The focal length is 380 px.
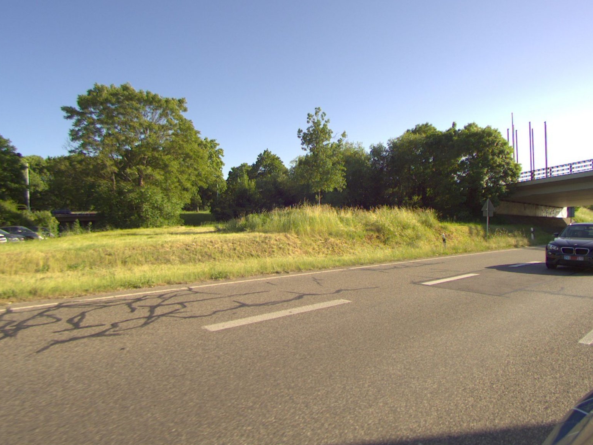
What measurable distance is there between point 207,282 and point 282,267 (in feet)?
9.89

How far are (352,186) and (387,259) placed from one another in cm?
3544

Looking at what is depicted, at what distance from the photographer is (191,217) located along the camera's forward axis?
65.5 meters

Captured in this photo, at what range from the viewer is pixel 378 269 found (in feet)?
40.2

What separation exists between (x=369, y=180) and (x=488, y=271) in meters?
38.3

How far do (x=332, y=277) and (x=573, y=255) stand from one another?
25.7ft

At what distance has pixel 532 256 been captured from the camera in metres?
16.5

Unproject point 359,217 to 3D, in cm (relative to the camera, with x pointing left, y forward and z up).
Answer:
(-457, 2813, 36)

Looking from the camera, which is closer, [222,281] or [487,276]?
[222,281]

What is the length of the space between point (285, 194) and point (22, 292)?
194 feet

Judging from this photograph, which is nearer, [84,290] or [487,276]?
[84,290]

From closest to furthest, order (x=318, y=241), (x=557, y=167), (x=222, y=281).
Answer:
(x=222, y=281) → (x=318, y=241) → (x=557, y=167)

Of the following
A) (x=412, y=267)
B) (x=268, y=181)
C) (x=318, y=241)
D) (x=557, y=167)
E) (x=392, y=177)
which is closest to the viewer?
(x=412, y=267)

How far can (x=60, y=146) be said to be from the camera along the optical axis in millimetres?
38906

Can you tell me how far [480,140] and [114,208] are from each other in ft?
132

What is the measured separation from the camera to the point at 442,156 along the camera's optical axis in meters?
48.0

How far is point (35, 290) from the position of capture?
7.34 metres

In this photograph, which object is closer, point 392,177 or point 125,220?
point 125,220

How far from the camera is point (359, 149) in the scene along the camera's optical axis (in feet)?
169

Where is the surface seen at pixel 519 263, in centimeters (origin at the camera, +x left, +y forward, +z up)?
(-795, 1400, -140)

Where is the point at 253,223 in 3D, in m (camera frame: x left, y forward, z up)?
(2.41, 21.38, -0.04)

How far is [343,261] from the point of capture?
13.9 metres

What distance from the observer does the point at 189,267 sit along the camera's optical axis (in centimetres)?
1240
